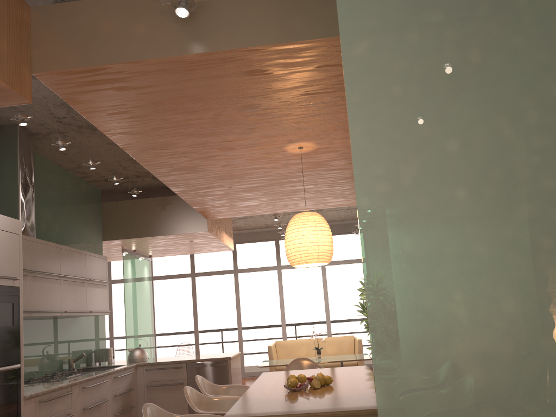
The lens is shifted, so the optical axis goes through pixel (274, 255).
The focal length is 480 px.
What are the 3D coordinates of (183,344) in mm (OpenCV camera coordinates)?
(-2120, 2077, 11127)

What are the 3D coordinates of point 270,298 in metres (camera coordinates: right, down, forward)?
(-0.10, 1.00, 11.07)

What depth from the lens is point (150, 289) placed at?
8.92 meters

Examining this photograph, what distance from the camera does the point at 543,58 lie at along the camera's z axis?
1346mm

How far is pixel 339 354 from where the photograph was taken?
952 centimetres

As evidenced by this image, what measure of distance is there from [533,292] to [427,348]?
0.32 metres

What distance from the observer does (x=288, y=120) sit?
3570mm

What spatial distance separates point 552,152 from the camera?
131 cm

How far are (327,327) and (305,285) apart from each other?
3.48 ft

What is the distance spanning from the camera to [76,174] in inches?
248

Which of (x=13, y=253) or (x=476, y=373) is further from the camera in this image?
(x=13, y=253)

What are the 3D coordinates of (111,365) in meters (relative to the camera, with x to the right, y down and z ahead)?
(-2.06, 1.39, 6.06)

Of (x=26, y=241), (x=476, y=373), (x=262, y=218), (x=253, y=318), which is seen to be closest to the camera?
(x=476, y=373)

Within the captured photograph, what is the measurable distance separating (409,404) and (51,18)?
274 cm

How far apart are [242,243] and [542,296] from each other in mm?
10110

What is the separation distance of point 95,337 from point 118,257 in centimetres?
247

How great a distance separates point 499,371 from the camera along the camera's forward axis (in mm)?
1260

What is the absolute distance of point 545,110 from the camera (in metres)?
1.33

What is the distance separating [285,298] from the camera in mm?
11037

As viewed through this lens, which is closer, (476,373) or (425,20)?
(476,373)

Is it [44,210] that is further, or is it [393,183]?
[44,210]

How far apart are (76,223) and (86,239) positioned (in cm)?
30

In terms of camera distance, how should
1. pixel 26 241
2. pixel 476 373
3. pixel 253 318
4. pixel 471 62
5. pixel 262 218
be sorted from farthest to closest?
pixel 253 318 → pixel 262 218 → pixel 26 241 → pixel 471 62 → pixel 476 373
